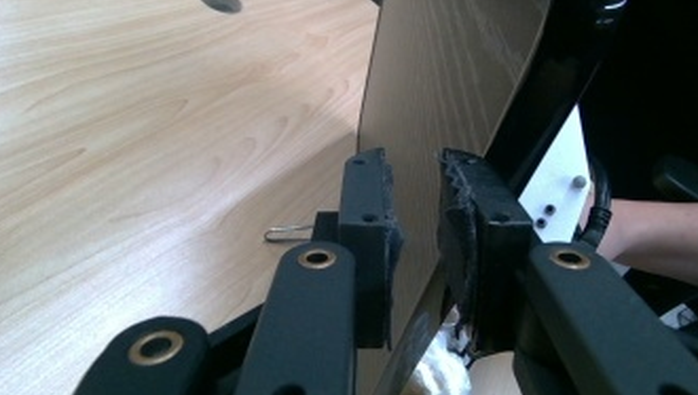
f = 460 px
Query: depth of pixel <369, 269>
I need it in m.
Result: I'd estimate 0.083 metres.
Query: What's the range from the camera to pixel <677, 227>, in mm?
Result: Roughly 331 millimetres from the viewpoint.
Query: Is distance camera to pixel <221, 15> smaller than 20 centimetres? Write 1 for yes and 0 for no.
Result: 0
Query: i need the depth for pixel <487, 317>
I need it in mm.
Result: 84 millimetres, roughly.
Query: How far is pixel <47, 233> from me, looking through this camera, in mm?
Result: I'd say 285 millimetres.
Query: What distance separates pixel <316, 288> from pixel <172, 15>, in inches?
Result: Around 18.4 inches.
